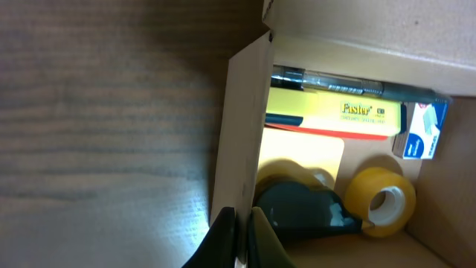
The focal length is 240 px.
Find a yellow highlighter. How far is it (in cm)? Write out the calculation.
Pixel: (311, 109)
Endpoints: (334, 131), (338, 93)
Size in pixels = sqrt((338 - 334)^2 + (131 - 93)^2) = 38 px
Actual size: about 2.4 cm
Distance from the camera = focal length * actual size / size in pixels = 240 * 2.4 / 38 = 15.2 cm
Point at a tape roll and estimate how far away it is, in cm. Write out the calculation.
Pixel: (375, 181)
Endpoints: (356, 176), (404, 224)
Size in pixels = sqrt((404 - 356)^2 + (224 - 176)^2) = 68 px
Actual size: about 5.9 cm
Distance from the camera = focal length * actual size / size in pixels = 240 * 5.9 / 68 = 20.8 cm
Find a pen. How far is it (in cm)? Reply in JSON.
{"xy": [293, 78], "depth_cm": 14.0}
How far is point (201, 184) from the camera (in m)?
0.18
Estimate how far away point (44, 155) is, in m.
0.16
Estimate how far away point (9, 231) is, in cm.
16.8
